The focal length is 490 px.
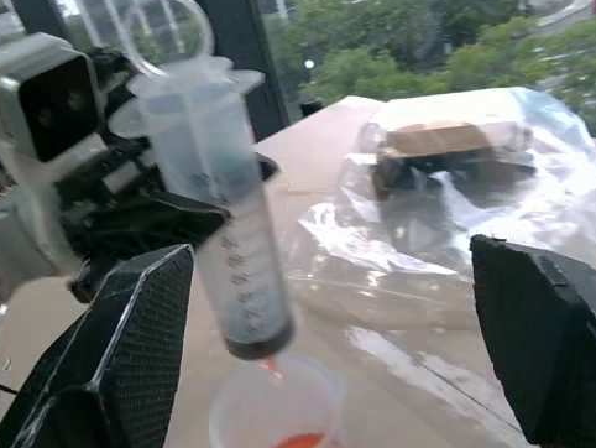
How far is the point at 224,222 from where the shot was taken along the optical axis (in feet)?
0.648

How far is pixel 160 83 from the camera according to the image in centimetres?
18.5

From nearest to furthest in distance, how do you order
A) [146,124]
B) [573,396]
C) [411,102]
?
1. [573,396]
2. [146,124]
3. [411,102]

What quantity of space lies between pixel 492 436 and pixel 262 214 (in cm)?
19.5

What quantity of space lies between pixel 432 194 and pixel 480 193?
40 mm

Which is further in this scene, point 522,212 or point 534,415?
point 522,212

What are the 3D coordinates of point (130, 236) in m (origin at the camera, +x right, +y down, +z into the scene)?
(-0.072, 0.006, 0.206)

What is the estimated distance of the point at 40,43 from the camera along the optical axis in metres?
0.216

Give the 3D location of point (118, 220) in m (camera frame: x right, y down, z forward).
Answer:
(-0.079, -0.001, 0.212)

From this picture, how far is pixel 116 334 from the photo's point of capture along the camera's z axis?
0.065 meters

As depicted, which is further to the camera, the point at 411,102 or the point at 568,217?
the point at 411,102

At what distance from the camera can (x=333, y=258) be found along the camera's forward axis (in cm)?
44.3

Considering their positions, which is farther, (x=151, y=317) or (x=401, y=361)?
(x=401, y=361)

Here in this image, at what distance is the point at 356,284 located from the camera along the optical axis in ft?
1.356

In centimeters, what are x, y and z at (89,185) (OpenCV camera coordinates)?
(-9.7, -1.8, 22.5)

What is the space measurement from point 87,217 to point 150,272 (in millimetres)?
158

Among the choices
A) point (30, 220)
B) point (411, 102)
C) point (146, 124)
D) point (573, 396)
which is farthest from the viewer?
point (411, 102)

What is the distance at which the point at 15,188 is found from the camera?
26.1 centimetres

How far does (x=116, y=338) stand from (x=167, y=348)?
0.061 ft

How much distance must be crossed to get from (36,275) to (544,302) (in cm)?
28.2

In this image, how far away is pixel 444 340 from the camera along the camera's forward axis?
0.351 meters

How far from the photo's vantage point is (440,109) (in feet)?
1.568

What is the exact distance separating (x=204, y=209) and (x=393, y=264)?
24.1cm
